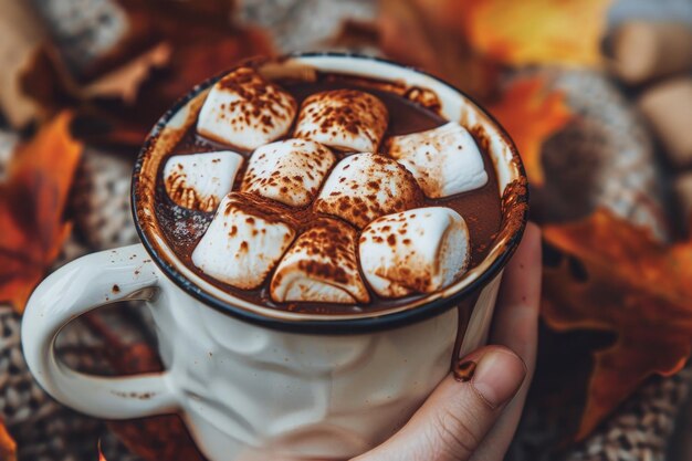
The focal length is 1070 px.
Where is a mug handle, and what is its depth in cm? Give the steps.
Position in the image: (76, 302)
Endpoints: (81, 258), (107, 417)
Apparent span = √((107 - 81)² + (417 - 258)²) = 161 px
Real span ≈ 3.8 cm
Depth = focal length × real span / apparent span = 1070 × 3.8 / 161 = 25.3 cm
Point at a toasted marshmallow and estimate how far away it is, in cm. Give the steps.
Position in the image: (415, 251)
Endpoints: (360, 266), (468, 236)
Apparent span = √((468 - 360)² + (266 - 236)²) = 112 px
Real span ≈ 2.5 cm
Depth = focal length × real span / apparent span = 1070 × 2.5 / 112 = 23.9 cm
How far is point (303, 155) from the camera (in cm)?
26.2
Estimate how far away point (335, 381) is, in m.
0.242
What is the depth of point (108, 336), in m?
0.333
